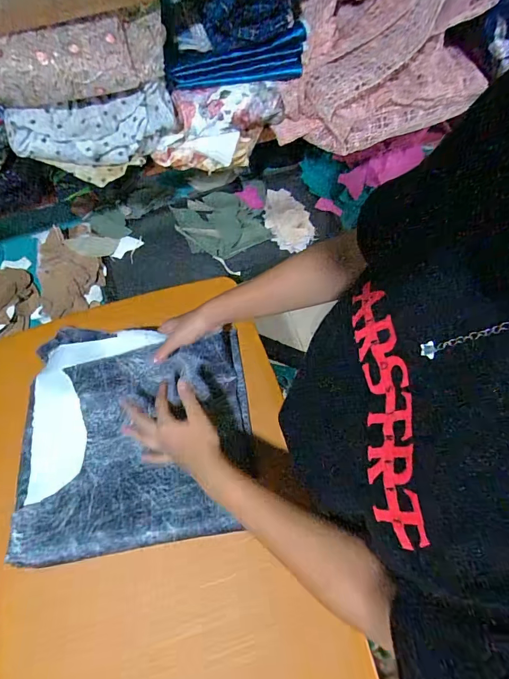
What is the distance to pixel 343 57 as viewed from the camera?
0.528 meters

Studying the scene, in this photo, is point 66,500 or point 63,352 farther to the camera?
point 63,352

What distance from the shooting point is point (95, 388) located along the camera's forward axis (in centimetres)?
59.8

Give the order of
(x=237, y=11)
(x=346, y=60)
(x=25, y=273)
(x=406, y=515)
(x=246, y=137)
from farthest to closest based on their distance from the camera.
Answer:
(x=25, y=273), (x=246, y=137), (x=346, y=60), (x=237, y=11), (x=406, y=515)

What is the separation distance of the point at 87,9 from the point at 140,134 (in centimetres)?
13.4

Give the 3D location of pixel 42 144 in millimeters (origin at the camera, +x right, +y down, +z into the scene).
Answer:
(-275, -252, 472)

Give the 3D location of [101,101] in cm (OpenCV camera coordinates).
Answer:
(-19.6, -30.4, 46.7)

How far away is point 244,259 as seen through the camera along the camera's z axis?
0.807m

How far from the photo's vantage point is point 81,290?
77.7 centimetres

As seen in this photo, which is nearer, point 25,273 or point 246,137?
point 246,137

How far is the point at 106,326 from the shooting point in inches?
26.70

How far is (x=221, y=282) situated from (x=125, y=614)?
0.511m

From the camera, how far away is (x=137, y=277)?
0.794m

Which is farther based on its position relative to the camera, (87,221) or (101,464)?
(87,221)

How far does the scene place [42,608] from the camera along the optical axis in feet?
1.681

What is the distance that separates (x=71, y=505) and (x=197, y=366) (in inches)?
10.26

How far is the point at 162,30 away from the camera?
42.3 centimetres

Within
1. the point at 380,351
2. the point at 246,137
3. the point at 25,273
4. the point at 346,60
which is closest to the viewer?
the point at 380,351

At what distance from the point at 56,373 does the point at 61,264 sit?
0.272 m

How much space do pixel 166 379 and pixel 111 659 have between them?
14.16 inches

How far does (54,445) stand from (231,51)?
2.035 feet

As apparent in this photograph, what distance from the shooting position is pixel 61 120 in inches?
18.25

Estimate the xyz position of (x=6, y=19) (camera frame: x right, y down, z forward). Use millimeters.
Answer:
(-255, -328, 365)
